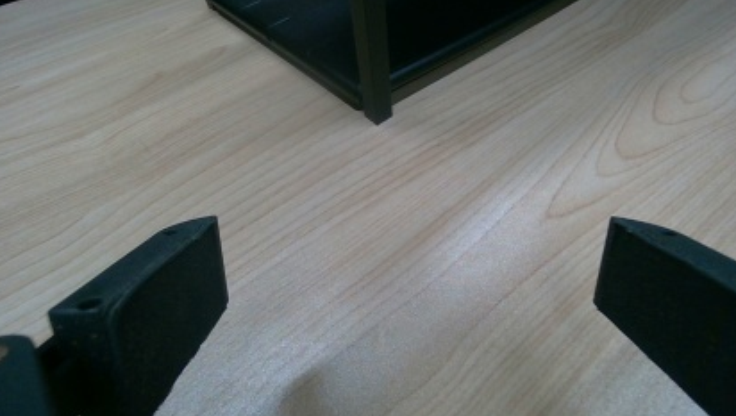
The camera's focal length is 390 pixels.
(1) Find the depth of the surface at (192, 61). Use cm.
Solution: approximately 33.9 centimetres
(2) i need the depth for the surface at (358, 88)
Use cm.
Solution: approximately 26.2 centimetres
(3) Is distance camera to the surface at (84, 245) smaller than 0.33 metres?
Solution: yes
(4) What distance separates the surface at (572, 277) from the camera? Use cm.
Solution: approximately 17.7 centimetres
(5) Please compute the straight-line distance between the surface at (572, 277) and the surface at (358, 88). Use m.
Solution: approximately 0.173 metres
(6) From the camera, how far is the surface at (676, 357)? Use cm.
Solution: approximately 7.4 centimetres
